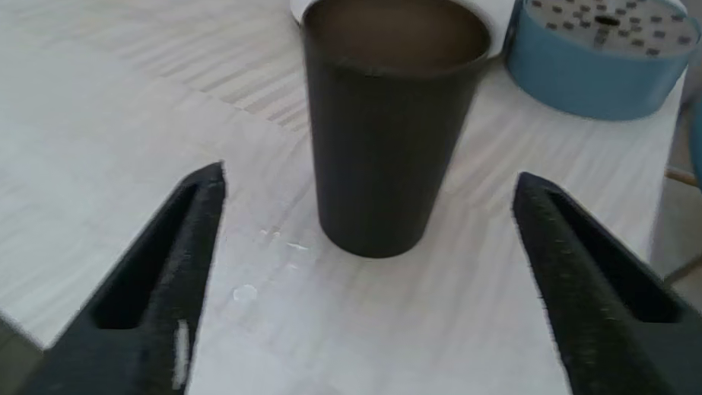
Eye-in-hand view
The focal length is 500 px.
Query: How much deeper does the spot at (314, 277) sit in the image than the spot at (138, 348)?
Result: ~7.5 inches.
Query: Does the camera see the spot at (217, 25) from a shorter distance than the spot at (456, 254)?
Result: No.
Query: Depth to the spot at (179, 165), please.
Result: ~12.7 inches.
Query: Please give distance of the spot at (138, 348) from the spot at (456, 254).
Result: ~9.0 inches.
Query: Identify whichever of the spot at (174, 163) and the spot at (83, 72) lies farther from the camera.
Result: The spot at (83, 72).
